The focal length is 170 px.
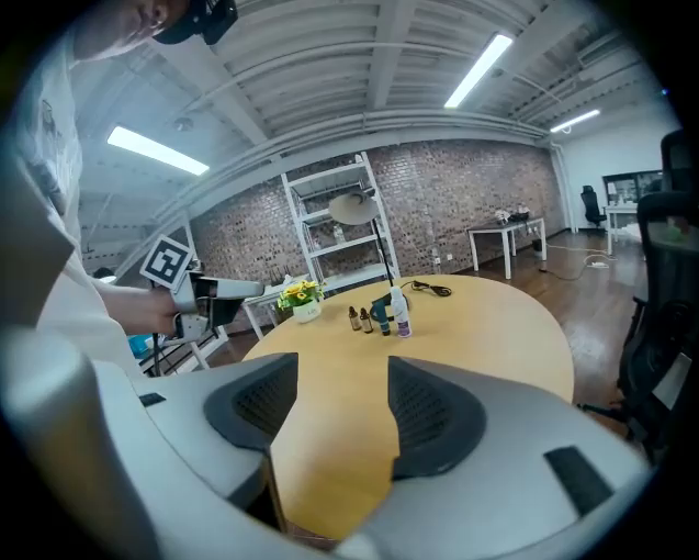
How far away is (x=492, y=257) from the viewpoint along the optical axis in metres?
2.555

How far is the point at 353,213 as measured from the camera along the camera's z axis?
1.701 feet

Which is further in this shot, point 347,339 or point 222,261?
point 222,261

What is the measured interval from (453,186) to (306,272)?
2.854 meters

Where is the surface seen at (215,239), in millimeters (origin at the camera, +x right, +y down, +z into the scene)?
(-2364, -691, 2393)

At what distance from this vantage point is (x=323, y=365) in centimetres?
41.8

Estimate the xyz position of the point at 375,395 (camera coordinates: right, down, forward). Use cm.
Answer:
(5.2, 22.7, 28.6)

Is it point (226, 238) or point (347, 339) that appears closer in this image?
point (347, 339)

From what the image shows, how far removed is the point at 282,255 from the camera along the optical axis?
8.145 ft

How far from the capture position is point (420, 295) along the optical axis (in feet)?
2.146

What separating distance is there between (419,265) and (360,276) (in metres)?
1.142

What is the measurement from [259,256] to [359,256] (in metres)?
1.620

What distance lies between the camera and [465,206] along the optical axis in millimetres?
2367

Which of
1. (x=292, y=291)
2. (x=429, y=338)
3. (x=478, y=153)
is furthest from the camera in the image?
(x=478, y=153)

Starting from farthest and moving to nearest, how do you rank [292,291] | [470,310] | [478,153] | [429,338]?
[478,153] → [292,291] → [470,310] → [429,338]

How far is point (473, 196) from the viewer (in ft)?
7.632

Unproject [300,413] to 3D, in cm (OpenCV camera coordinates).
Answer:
(-9.8, 27.2, 27.8)

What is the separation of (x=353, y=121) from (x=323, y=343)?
8.784ft

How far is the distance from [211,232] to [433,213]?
3.841 m

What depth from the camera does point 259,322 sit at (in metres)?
2.735

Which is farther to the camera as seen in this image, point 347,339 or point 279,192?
point 279,192

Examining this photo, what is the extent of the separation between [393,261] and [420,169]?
1717 millimetres

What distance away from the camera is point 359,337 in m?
0.505
